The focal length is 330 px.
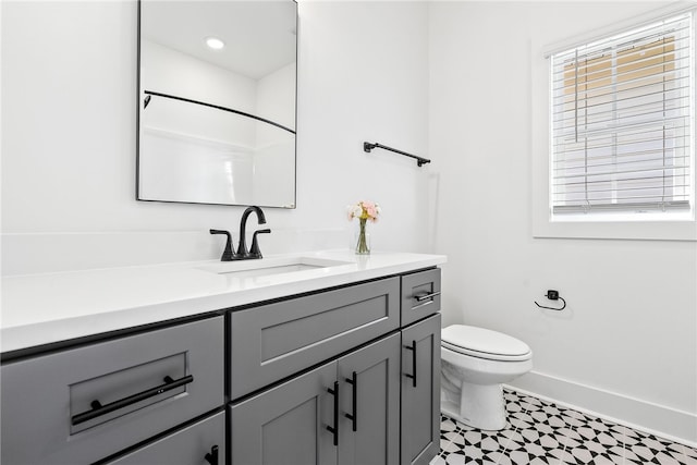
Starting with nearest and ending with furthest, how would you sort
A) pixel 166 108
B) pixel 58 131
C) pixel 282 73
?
pixel 58 131 < pixel 166 108 < pixel 282 73

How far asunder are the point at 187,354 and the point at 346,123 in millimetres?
1503

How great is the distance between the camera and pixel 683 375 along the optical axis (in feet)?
5.48

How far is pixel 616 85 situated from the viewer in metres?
1.85

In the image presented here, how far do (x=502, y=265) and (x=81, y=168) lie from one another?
2214mm

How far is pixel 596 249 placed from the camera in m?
1.88

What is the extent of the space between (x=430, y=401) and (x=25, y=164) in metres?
1.59

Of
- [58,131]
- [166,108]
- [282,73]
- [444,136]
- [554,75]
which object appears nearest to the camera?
[58,131]

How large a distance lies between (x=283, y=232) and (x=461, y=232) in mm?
1397

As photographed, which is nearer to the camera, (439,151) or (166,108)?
(166,108)

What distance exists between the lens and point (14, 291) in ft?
2.33

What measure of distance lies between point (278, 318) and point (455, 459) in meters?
1.28

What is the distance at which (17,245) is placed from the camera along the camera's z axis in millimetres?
872

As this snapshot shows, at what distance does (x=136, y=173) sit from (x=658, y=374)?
256 centimetres

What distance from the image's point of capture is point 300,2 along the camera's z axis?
161 cm

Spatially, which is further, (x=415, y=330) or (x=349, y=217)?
(x=349, y=217)

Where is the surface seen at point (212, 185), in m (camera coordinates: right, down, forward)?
(-0.52, -0.18, 1.29)

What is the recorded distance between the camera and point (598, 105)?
190cm

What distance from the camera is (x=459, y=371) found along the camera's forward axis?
1762 mm

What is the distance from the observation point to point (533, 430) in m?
1.72

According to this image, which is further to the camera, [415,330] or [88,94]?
[415,330]

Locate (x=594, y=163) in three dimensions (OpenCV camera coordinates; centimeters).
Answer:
(140, -39, 191)

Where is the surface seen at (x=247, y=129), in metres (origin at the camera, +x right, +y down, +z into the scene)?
(-0.42, -0.43, 1.39)
